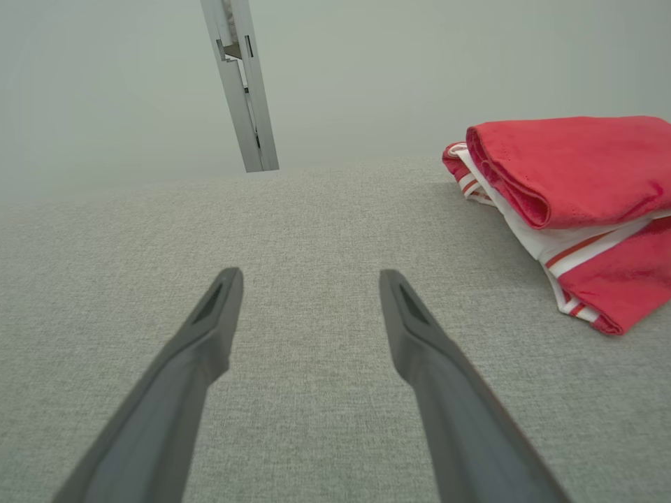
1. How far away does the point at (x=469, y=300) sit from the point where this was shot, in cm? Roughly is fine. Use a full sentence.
The depth of the point at (x=469, y=300) is 23 cm.
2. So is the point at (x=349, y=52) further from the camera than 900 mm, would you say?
no
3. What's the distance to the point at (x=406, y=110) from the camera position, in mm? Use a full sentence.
The point at (x=406, y=110) lies at roughly 685 mm from the camera.
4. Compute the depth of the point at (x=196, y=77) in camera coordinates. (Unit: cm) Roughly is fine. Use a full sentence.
The distance between the lens and the point at (x=196, y=77) is 63 cm.
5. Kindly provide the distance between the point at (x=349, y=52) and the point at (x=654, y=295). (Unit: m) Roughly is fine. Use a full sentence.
Taking depth into account, the point at (x=349, y=52) and the point at (x=654, y=295) are 0.58 m apart.
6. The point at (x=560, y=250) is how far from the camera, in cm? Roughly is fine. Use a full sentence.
The camera is separated from the point at (x=560, y=250) by 22 cm.
